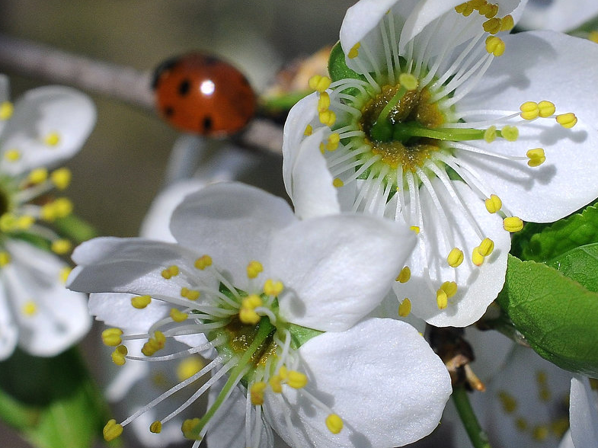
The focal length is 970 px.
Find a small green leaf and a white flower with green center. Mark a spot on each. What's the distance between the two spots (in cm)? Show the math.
Small green leaf: at (581, 326), depth ≈ 5.1 cm
White flower with green center: at (273, 337), depth ≈ 5.9 cm
Difference across the image ≈ 1.7 cm
Depth difference = 5.9 - 5.1 = 0.8 cm
Total distance = sqrt(difference across the image^2 + depth difference^2) = sqrt(1.7^2 + 0.8^2) = 1.9 cm
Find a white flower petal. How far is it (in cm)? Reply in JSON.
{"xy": [336, 267], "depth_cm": 5.3}
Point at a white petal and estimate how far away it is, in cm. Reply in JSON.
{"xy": [550, 179], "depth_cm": 5.8}
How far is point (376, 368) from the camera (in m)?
0.05
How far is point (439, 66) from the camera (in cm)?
6.1
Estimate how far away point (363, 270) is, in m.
0.05
